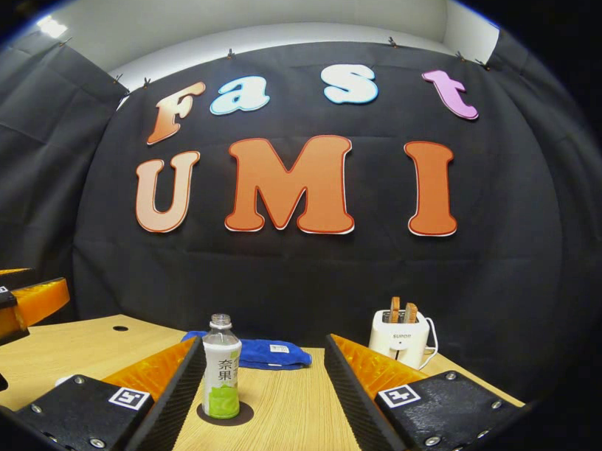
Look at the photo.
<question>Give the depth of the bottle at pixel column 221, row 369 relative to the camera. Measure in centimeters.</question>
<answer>Depth: 21.4 cm.</answer>
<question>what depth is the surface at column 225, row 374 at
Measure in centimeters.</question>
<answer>Roughly 21.5 cm.</answer>
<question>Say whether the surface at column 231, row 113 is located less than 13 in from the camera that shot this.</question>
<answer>No</answer>
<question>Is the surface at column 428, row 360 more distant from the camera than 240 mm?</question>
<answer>Yes</answer>
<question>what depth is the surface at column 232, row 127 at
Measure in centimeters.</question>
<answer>The camera is 67.2 cm from the surface at column 232, row 127.</answer>
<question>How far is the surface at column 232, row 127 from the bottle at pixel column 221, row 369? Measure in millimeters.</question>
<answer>Approximately 721 mm.</answer>
